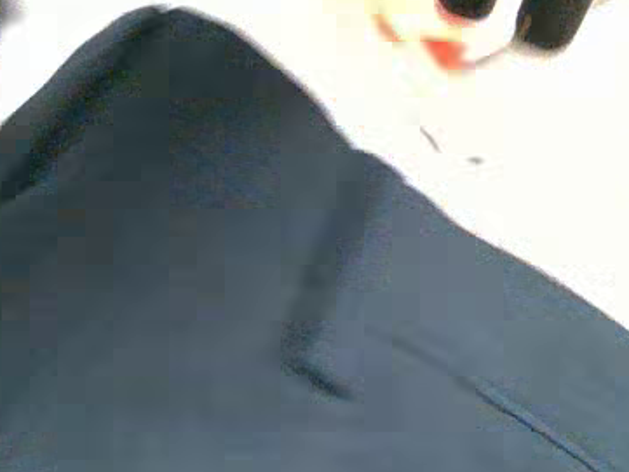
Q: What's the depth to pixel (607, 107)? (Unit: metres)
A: Around 0.784m
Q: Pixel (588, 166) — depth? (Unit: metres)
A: Around 0.769m
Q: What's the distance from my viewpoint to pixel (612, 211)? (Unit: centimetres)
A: Around 73.2cm
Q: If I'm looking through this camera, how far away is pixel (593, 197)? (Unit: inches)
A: Around 29.6in
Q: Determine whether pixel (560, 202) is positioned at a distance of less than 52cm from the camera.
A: No
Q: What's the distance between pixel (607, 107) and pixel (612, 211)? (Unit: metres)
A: Around 0.133m
